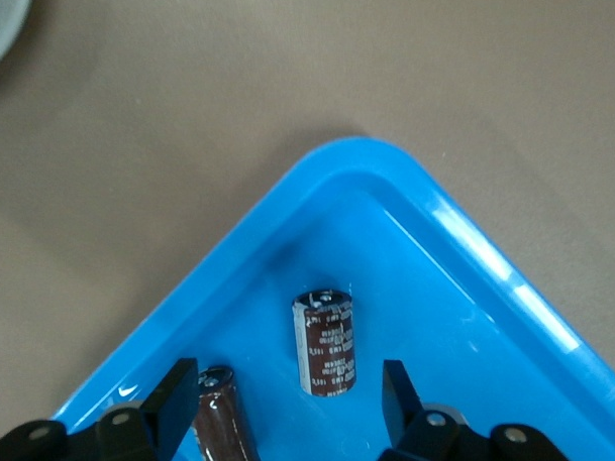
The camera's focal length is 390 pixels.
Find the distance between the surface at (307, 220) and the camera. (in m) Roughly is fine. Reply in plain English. The estimated depth of the surface at (307, 220) from the camera is 0.20 metres.
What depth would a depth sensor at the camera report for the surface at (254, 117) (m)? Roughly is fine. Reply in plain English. In this image, the depth of the surface at (254, 117) is roughly 0.20 metres.
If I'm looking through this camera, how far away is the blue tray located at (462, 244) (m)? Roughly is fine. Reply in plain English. The camera's distance to the blue tray located at (462, 244) comes out to 0.17 metres.
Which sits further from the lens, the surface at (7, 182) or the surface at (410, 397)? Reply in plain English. As for the surface at (410, 397) and the surface at (7, 182), the farther away is the surface at (7, 182).
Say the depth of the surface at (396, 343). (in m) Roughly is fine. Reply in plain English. The surface at (396, 343) has a depth from the camera of 0.21 metres.
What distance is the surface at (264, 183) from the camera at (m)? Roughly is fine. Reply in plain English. The z-distance from the camera to the surface at (264, 183) is 0.20 metres.
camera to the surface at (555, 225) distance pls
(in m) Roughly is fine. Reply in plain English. In camera coordinates, the surface at (555, 225) has a depth of 0.19 metres.
